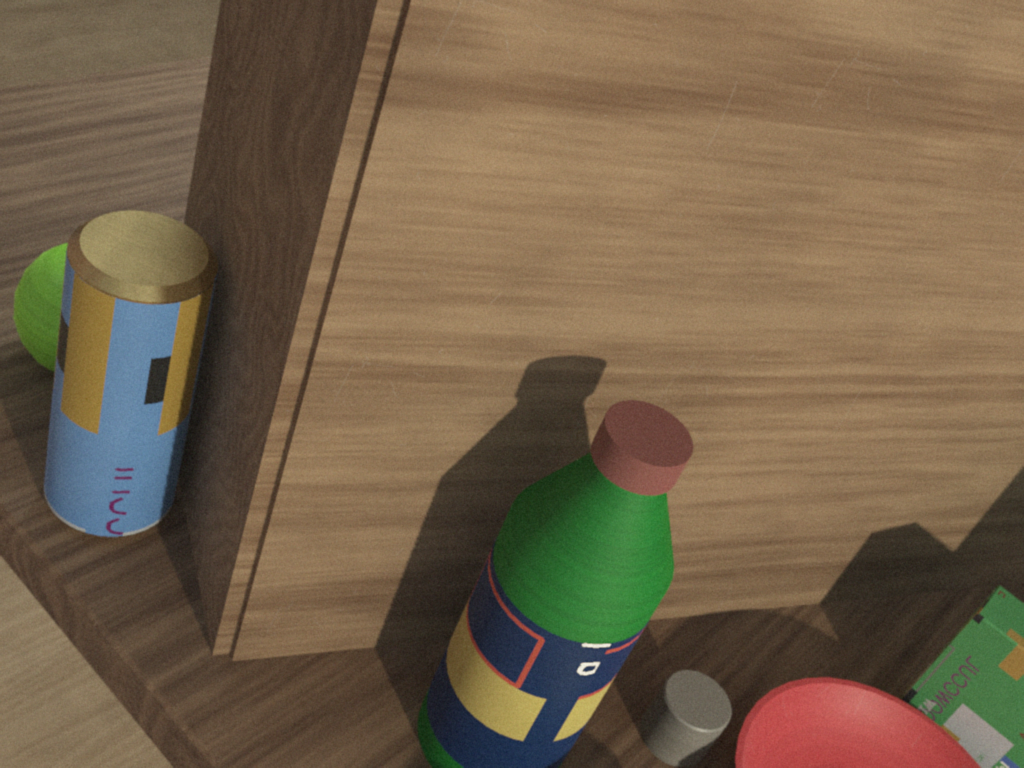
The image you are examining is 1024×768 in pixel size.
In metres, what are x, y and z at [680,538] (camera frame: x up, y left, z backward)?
(-0.067, -0.073, -0.519)

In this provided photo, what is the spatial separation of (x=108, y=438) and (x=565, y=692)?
0.648ft

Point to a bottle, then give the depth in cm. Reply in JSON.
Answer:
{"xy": [559, 600], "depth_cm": 38.9}

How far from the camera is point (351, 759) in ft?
1.500

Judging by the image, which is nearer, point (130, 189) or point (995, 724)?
point (995, 724)

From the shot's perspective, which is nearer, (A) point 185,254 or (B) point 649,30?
(B) point 649,30

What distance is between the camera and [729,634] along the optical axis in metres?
0.568

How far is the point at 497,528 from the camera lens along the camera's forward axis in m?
0.470

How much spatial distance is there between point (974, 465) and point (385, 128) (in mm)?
358

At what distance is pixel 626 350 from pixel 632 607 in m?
0.090

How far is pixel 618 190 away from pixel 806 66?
0.218 feet

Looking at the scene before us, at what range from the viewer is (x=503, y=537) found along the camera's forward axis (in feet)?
1.336

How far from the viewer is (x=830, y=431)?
19.64 inches

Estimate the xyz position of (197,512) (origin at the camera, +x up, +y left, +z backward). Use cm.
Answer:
(-5.3, 13.1, -49.9)

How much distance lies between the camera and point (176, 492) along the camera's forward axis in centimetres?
52.9

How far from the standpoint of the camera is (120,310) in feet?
1.375

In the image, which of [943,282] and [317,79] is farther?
[943,282]

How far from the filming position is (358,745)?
46.3cm
